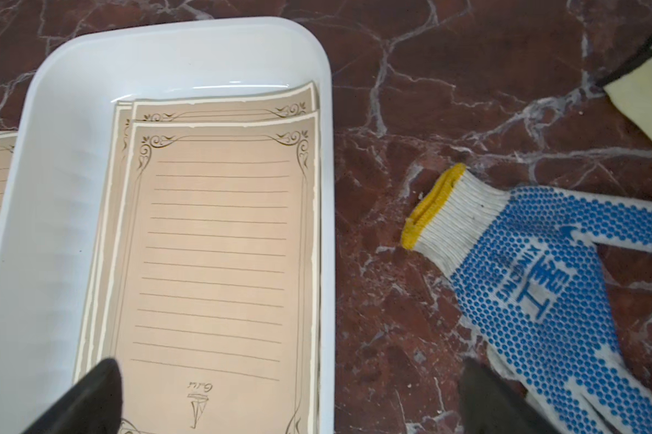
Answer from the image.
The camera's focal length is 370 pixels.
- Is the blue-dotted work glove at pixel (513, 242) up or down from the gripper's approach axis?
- Go down.
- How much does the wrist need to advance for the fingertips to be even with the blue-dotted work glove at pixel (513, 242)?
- 15.2 centimeters in the pointing direction.
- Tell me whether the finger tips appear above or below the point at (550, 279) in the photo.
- The finger tips appear below the point at (550, 279) in the photo.
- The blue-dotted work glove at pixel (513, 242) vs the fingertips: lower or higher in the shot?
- In the shot, the blue-dotted work glove at pixel (513, 242) appears higher than the fingertips.
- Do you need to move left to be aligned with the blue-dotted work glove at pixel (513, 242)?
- No.
